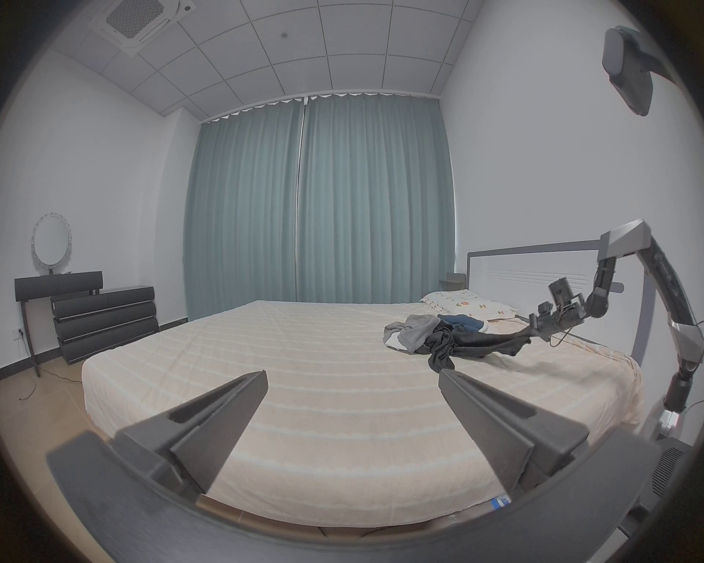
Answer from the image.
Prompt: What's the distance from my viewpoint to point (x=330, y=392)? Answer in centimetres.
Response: around 44.5 cm

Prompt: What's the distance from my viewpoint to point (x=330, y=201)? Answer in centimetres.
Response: around 187.9 cm

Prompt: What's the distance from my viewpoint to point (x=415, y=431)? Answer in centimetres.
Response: around 30.5 cm

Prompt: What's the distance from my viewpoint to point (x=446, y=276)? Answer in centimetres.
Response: around 192.7 cm

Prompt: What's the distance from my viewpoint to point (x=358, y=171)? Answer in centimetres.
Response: around 184.1 cm

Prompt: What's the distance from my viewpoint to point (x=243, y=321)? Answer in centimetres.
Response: around 100.2 cm

